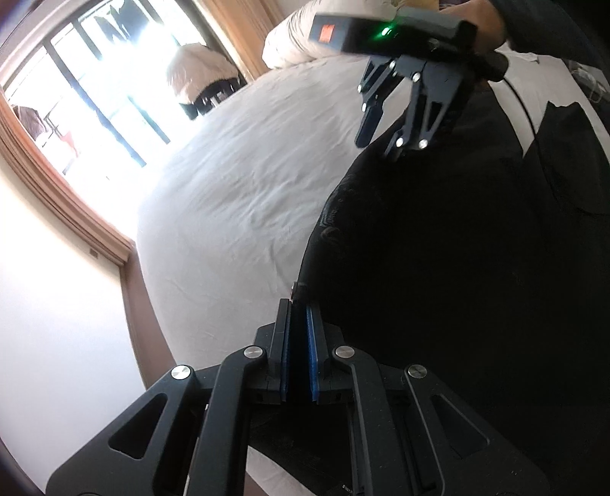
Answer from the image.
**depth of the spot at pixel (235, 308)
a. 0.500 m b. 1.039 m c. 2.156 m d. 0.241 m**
d

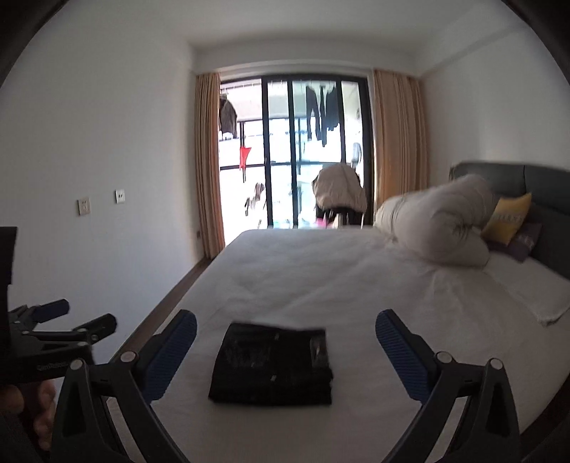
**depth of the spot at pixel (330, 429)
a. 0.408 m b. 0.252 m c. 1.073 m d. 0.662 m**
b

